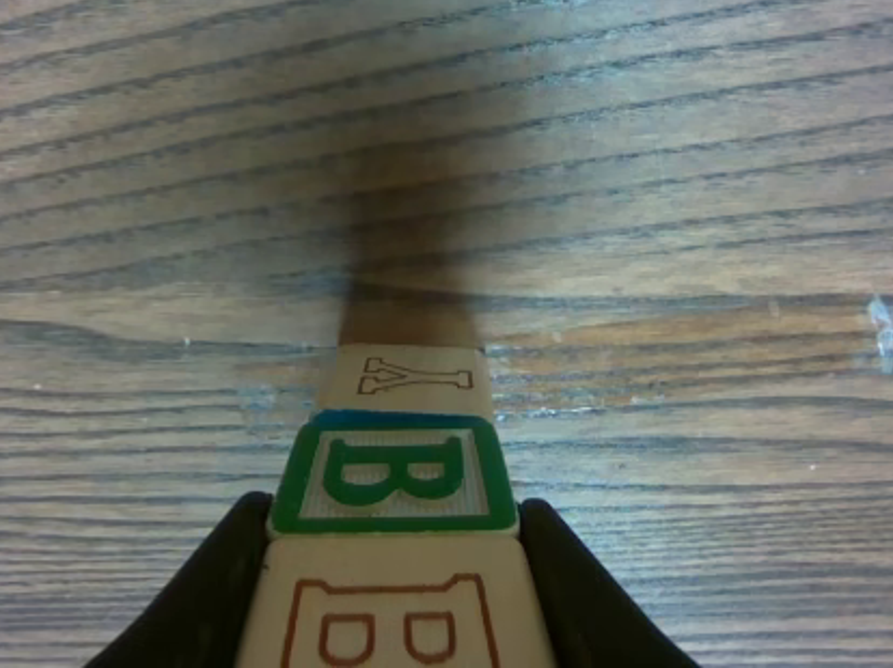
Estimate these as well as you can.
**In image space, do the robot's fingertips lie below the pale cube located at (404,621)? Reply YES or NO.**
NO

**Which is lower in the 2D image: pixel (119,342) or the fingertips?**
the fingertips

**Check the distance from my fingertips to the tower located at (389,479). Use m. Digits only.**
0.010

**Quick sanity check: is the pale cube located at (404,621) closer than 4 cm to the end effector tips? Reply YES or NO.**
YES

